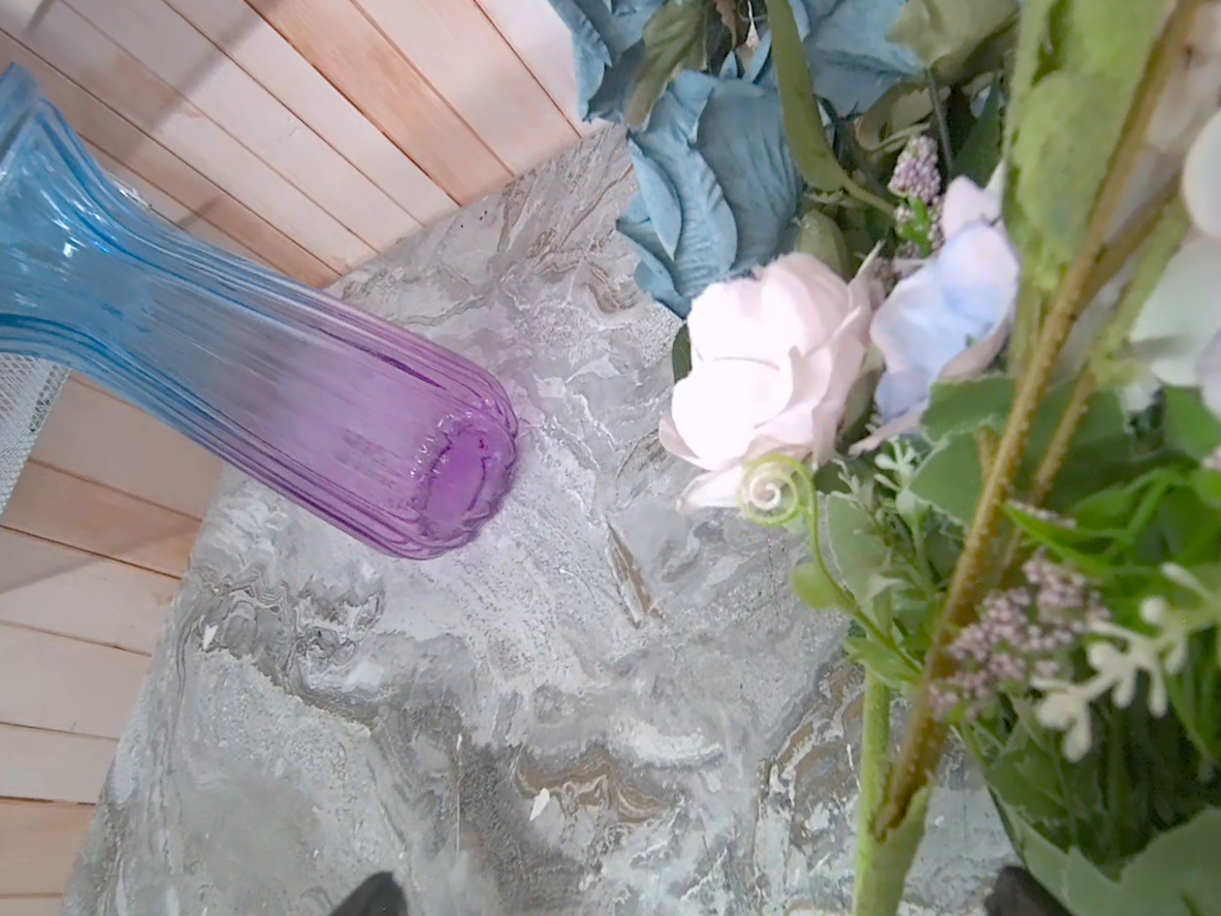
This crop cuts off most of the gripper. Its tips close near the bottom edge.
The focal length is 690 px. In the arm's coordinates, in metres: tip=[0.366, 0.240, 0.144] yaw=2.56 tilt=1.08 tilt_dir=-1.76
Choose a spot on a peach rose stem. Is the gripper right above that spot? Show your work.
Peach rose stem: at (906, 794)
Where the gripper would land: (956, 904)
Error right in the image ≈ 0.023 m, after correcting for the viewing angle (in raw pixels, the point is left of the landing spot)
Error up in the image ≈ 0.015 m
Image right, in the arm's axes = (cos(yaw), sin(yaw)) = (cos(2.56), sin(2.56)) = (-0.836, 0.549)
Image up, in the arm's axes = (-sin(yaw), cos(yaw)) = (-0.549, -0.836)
Move = error right * image right + error up * image up = 0.023 * (-0.836, 0.549) + 0.015 * (-0.549, -0.836) = (-0.027, 0.000) m
Goal = tip + move = (0.366, 0.240) + (-0.027, 0.000) = (0.339, 0.240) m
Length of the move = sqrt((-0.027)^2 + 0.000^2) = 0.027 m
Lined up (within 0.02 m)? 0.027 >= 0.02, so no
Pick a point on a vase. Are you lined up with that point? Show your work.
Vase: at (39, 264)
Where the gripper would land: (956, 904)
Error right in the image ≈ -0.204 m
Error up in the image ≈ 0.176 m
Image right, in the arm's axes = (cos(yaw), sin(yaw)) = (cos(2.56), sin(2.56)) = (-0.836, 0.549)
Image up, in the arm's axes = (-sin(yaw), cos(yaw)) = (-0.549, -0.836)
Move = error right * image right + error up * image up = -0.204 * (-0.836, 0.549) + 0.176 * (-0.549, -0.836) = (0.074, -0.259) m
Goal = tip + move = (0.366, 0.240) + (0.074, -0.259) = (0.440, -0.019) m
Length of the move = sqrt(0.074^2 + (-0.259)^2) = 0.269 m
Lined up (within 0.02 m)? 0.269 >= 0.02, so no
